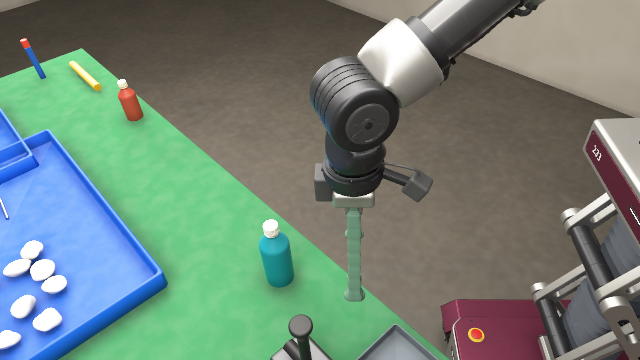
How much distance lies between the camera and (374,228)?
2.095m

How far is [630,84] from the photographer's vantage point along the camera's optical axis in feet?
8.215

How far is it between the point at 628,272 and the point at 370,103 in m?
0.753

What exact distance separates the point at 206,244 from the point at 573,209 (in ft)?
2.889

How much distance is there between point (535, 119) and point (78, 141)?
7.602 ft

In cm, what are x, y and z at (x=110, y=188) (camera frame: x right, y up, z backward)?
(-60.5, -2.5, -132.4)

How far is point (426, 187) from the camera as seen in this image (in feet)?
1.634

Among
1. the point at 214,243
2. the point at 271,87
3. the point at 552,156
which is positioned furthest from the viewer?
the point at 271,87

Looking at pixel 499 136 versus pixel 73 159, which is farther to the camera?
pixel 499 136

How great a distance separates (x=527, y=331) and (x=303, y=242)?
2.607 ft

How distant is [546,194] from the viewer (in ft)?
7.173

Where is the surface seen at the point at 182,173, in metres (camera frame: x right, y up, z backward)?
(-0.406, 0.019, -1.353)

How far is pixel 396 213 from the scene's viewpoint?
2.154 meters

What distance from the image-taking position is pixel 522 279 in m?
1.854

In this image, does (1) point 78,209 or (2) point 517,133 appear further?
(2) point 517,133

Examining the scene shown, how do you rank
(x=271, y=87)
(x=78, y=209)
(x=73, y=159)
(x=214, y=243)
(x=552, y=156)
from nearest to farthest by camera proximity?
1. (x=214, y=243)
2. (x=78, y=209)
3. (x=73, y=159)
4. (x=552, y=156)
5. (x=271, y=87)

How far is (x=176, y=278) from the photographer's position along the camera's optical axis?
1080 mm

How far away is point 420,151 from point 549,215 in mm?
706

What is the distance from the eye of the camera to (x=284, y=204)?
7.347 ft

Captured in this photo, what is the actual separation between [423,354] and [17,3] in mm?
5004

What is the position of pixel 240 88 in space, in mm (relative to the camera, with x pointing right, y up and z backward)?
(-528, 608, -3044)

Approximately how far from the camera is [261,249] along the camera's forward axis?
96.8cm
